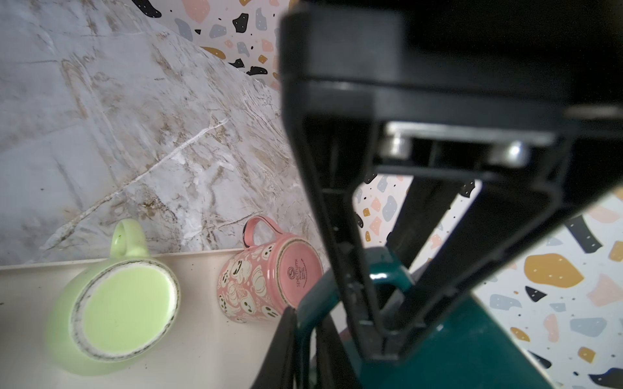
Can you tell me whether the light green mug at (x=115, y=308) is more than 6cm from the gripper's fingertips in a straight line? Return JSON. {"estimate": true}
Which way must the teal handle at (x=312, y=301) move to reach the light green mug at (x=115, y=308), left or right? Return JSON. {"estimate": "left"}
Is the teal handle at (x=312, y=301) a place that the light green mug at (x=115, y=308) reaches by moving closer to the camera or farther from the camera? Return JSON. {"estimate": "closer"}
